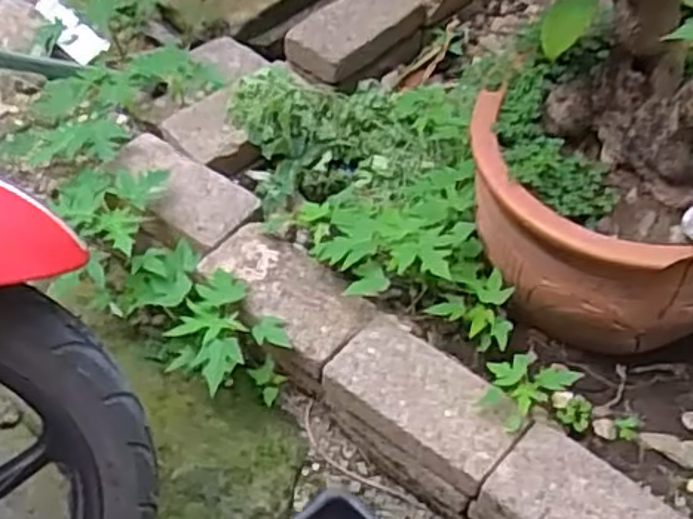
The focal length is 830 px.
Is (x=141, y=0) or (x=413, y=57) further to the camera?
(x=141, y=0)

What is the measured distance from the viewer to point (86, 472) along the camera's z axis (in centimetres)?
73.8

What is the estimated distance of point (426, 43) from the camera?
1.36 metres

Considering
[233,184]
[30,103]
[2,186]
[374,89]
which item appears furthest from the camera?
[30,103]

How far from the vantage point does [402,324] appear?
1023mm

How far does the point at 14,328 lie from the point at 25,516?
1.263 feet

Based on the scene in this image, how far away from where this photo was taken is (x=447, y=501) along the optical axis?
0.92m

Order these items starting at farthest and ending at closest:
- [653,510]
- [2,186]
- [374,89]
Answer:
[374,89] → [653,510] → [2,186]

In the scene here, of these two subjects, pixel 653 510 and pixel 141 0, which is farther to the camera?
pixel 141 0

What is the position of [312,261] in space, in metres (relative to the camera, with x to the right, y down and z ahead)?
(-0.042, 0.003, 1.008)

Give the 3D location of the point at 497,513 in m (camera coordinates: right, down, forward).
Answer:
(0.155, 0.262, 0.848)

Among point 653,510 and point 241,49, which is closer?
point 653,510

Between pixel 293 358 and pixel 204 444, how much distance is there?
0.503 ft

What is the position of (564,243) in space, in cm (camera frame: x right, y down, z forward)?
(21.7, -1.5, 84.2)

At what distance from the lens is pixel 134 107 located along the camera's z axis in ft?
4.58

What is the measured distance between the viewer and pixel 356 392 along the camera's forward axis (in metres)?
0.91

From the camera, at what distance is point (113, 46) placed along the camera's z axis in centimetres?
163.6

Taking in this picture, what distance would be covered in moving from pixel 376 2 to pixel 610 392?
2.333 ft

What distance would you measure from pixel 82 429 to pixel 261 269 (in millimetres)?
342

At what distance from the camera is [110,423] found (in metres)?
0.73

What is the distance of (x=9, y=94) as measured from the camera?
1.47m

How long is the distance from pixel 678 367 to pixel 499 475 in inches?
12.82

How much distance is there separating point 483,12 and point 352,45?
0.903 feet
